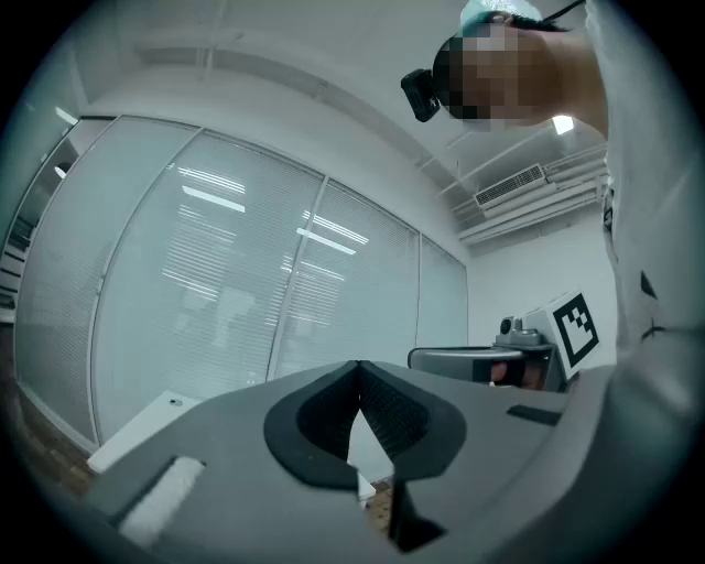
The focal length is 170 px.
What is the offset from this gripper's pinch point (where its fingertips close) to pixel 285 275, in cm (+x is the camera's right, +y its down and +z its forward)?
(-41.0, -8.7, 83.6)

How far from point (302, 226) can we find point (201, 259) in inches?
25.24

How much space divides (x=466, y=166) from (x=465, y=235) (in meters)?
0.966

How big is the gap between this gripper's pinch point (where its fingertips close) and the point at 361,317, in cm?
105.5

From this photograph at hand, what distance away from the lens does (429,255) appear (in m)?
1.712

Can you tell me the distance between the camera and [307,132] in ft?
3.953

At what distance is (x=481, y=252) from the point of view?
88.99 inches

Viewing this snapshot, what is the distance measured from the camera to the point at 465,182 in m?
1.926

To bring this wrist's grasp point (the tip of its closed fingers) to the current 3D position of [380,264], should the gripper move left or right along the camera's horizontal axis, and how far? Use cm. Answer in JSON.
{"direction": "right", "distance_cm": 21.0}

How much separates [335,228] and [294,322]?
0.709m

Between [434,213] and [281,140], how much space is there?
1.913m

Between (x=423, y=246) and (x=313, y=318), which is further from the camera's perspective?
(x=423, y=246)

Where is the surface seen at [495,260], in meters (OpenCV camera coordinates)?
(2.126, -0.316, 2.049)

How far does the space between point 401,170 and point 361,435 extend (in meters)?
2.710

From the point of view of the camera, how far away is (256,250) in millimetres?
880

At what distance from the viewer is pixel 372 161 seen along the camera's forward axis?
5.140 ft

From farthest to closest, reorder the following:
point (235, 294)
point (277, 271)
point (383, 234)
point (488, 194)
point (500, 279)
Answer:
point (500, 279) → point (488, 194) → point (383, 234) → point (277, 271) → point (235, 294)

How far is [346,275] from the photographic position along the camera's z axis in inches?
45.25

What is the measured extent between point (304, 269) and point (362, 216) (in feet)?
2.267

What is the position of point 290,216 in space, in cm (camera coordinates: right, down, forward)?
(-41.8, -43.0, 101.8)

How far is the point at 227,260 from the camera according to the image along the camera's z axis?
2.591ft

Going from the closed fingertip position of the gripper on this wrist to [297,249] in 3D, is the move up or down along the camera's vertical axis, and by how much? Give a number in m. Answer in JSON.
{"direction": "up", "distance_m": 0.255}

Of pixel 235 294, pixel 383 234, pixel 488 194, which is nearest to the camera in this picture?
pixel 235 294

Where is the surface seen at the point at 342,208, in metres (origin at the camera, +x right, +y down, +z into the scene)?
(-0.091, -0.575, 1.245)

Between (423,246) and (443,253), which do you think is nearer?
(423,246)

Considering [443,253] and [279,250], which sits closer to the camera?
[279,250]

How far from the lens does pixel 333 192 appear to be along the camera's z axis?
1231mm
